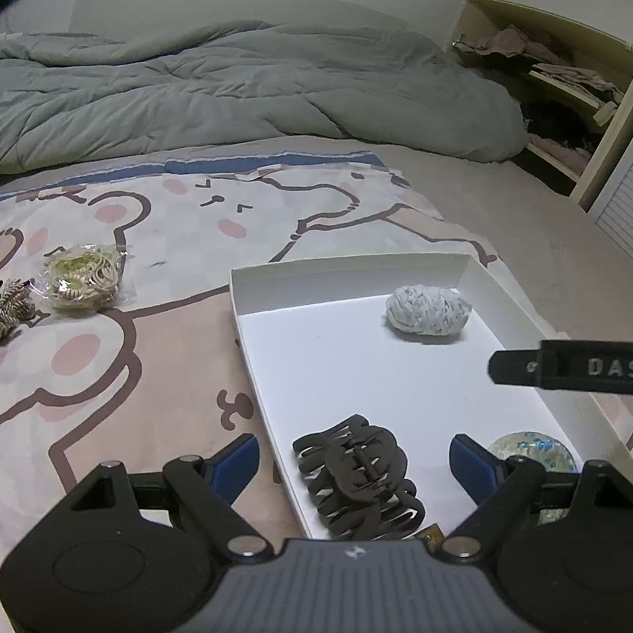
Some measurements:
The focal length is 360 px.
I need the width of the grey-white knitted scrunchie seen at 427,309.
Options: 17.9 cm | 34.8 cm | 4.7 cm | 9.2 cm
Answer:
4.7 cm
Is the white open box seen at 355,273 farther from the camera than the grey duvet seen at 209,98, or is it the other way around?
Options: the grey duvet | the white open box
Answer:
the grey duvet
